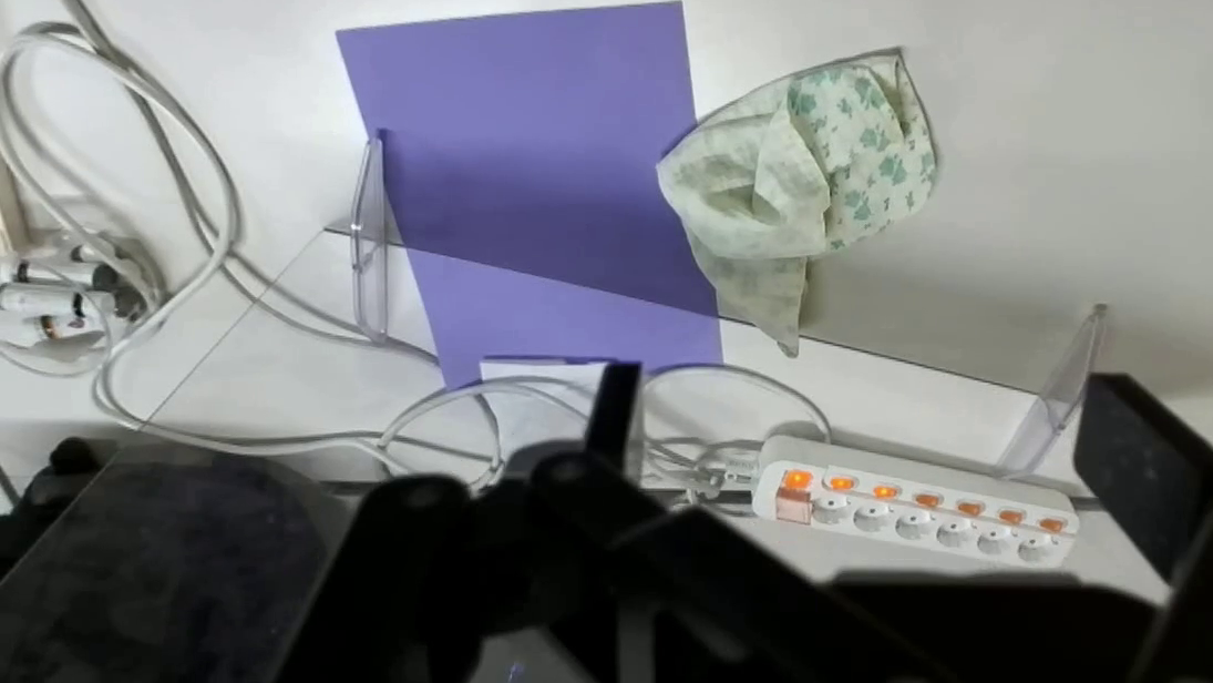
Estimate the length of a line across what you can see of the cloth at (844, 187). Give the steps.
True size ≈ 20.8 cm
Opposite edges: (696, 261), (935, 142)
Size in the image = √((935 - 696)² + (261 - 142)²) = 267 px
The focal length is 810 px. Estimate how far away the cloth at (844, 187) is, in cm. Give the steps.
Depth = focal length × true size / size in the image = 810 × 20.8 / 267 = 63.1 cm
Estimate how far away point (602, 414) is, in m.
0.133
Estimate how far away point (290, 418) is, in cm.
79.5
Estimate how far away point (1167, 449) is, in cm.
13.0
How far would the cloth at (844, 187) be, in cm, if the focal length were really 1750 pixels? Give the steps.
Depth = focal length × true size / size in the image = 1750 × 20.8 / 267 = 136.3 cm
